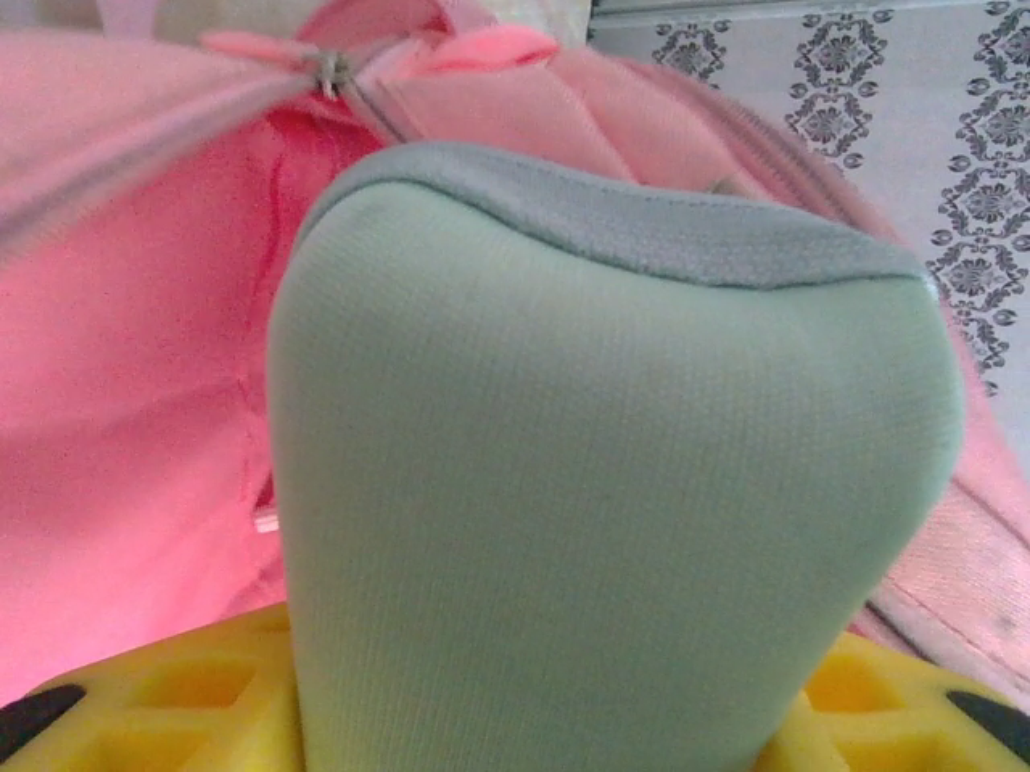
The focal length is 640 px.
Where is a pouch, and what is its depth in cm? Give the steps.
Pixel: (612, 467)
Opposite edges: (276, 457), (955, 457)
Span in the image = 955 - 276 = 679 px
Physical span ≈ 5.8 cm
Distance = focal length · physical span / span in the image = 640 · 5.8 / 679 = 5.5 cm
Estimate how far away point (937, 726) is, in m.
0.06
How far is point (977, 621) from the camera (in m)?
0.14
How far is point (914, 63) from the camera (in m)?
0.53
